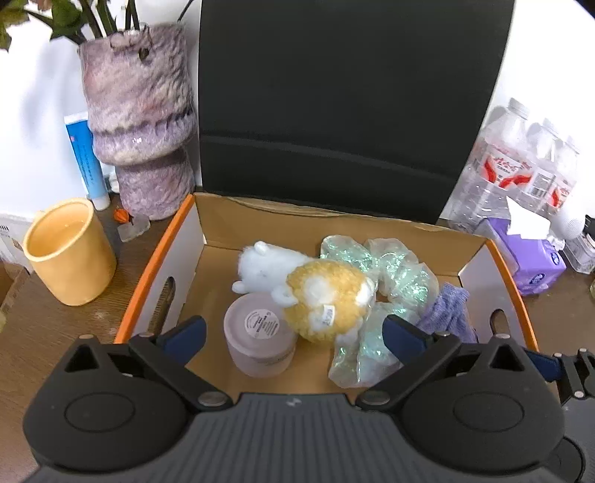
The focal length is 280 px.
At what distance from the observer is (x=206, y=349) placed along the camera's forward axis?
0.733 ft

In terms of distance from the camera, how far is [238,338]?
0.184 m

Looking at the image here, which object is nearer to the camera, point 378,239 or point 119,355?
point 119,355

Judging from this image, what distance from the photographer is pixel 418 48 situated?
0.158 m

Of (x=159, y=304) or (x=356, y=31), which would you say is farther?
(x=159, y=304)

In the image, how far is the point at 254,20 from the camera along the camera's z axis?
0.157m

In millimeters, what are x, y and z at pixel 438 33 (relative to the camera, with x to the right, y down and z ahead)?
(111, -168, 144)

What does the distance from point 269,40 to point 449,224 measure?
364mm

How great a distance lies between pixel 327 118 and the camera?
0.213 meters

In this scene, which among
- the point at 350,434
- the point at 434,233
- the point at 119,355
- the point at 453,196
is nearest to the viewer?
the point at 350,434

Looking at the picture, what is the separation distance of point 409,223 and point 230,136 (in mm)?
189

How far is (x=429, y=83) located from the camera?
0.176 metres

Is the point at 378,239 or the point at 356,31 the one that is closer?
the point at 356,31

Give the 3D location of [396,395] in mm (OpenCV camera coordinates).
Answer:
(26, 37, 60)

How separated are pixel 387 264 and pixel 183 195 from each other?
0.857ft

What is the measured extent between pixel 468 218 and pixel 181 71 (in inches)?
16.41

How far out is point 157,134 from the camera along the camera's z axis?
0.247 metres

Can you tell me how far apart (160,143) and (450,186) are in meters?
0.300

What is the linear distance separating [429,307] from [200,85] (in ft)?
0.895

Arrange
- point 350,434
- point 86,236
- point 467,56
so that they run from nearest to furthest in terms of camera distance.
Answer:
point 350,434
point 467,56
point 86,236

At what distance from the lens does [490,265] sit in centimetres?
25.2

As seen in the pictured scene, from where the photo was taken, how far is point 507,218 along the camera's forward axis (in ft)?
0.951

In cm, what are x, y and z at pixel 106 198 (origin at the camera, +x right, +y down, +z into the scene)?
(-27.7, -7.6, 33.5)
